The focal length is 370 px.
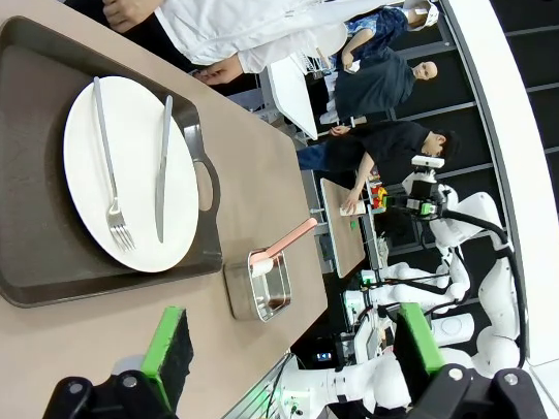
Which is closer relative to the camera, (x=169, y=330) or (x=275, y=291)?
(x=169, y=330)

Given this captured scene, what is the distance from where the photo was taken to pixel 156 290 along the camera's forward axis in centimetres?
46.3

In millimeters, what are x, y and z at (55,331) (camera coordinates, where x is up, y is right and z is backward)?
(-116, -214, -301)

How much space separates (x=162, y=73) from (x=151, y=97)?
0.108 meters

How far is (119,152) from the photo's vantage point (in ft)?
1.418

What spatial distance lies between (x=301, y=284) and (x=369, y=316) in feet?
4.719

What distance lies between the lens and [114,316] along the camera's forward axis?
380mm

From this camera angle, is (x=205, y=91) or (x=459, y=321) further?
(x=459, y=321)

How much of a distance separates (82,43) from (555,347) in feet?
13.338

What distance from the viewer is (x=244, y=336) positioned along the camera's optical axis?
65.1cm

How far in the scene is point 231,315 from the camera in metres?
0.629

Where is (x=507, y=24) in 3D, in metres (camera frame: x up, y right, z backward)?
(1.815, 2.214, -2.867)

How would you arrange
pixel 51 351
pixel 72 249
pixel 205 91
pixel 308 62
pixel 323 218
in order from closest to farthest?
pixel 51 351, pixel 72 249, pixel 205 91, pixel 308 62, pixel 323 218

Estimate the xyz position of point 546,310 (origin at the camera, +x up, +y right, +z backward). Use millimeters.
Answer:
(-953, 2506, -2822)

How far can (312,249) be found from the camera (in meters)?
1.209

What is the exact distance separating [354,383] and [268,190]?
1.994ft

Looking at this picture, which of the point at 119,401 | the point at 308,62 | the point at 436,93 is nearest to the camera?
the point at 119,401

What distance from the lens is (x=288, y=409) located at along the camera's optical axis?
1.015m

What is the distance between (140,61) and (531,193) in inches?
135.46

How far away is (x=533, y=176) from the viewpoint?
2.868 meters

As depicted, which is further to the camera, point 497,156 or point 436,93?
point 436,93

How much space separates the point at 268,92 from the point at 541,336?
339.6cm

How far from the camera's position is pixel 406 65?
8.706ft
